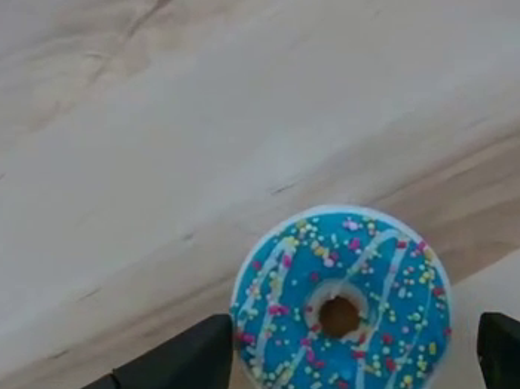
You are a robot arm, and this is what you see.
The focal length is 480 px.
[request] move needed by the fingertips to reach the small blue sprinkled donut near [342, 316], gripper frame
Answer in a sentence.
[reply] Using the gripper's own axes, the move from the fingertips to the small blue sprinkled donut near [342, 316] is 4 millimetres left, 7 millimetres up and 2 millimetres back.
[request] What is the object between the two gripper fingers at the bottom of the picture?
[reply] It looks like a donut.
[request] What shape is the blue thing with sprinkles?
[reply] Round, with a central hole
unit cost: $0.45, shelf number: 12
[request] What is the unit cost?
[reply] The unit cost is $0.45.
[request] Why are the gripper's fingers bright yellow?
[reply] The gripper's fingers aren't yellow; they are black.
